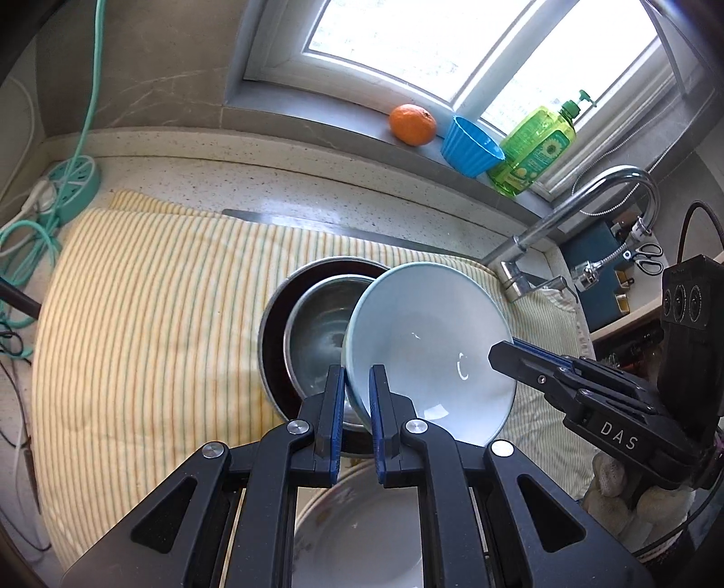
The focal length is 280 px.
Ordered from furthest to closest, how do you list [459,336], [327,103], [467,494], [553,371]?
[327,103], [459,336], [553,371], [467,494]

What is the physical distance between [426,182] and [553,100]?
15.82 inches

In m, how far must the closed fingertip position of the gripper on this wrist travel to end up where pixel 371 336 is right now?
0.023

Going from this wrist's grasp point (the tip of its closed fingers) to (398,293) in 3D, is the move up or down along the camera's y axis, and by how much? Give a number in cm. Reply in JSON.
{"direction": "up", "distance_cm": 3.9}

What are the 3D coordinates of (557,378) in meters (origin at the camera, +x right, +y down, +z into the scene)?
(0.107, 0.042, 0.116)

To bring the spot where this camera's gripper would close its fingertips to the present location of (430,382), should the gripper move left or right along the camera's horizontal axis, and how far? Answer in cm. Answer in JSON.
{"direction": "right", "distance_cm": 4.5}

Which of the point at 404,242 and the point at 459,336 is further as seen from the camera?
the point at 404,242

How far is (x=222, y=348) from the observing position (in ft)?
0.689

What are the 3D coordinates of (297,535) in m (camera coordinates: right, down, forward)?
(-0.038, 0.149, 0.127)

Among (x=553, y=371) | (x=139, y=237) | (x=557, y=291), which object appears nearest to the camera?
(x=553, y=371)

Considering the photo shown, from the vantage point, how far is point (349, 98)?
37.7cm

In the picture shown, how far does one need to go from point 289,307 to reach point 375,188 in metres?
0.319

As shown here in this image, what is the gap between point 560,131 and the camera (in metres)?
0.318

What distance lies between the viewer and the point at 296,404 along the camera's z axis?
151 mm

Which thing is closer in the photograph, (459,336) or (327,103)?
(459,336)

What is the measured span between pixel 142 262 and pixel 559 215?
0.494m

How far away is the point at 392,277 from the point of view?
0.477 feet

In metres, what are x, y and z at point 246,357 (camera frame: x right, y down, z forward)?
(-0.092, 0.047, 0.215)

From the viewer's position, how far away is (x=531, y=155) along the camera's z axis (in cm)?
38.0

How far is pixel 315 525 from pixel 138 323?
0.211 m

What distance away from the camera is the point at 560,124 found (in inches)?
12.43

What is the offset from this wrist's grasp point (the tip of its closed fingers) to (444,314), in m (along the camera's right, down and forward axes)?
(0.055, -0.026, 0.037)

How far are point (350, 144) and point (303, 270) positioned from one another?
0.266 metres

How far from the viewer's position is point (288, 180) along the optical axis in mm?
367

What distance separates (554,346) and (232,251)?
52.7cm

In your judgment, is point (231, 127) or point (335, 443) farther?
point (231, 127)

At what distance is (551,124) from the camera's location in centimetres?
32.3
